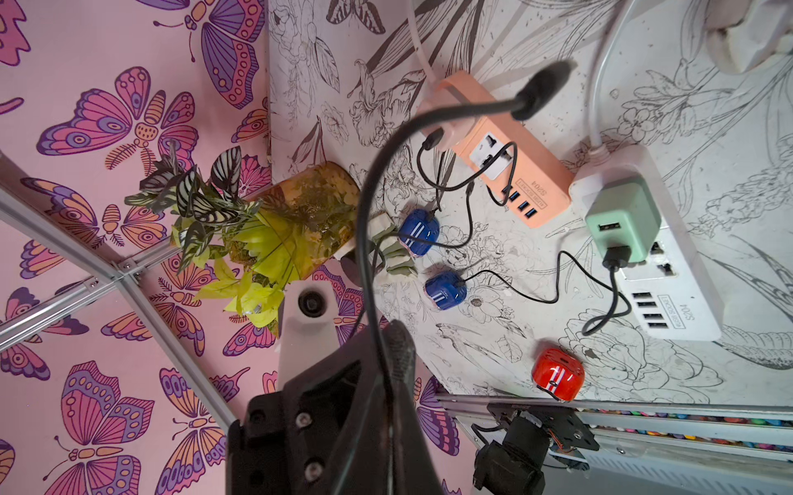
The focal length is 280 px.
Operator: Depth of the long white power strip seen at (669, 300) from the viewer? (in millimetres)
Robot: 228
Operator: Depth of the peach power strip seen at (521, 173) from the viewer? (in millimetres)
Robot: 255
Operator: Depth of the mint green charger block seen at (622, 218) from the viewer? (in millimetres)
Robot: 178
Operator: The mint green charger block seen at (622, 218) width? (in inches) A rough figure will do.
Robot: 2
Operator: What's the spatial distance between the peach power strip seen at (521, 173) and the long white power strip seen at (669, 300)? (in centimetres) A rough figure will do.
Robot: 15
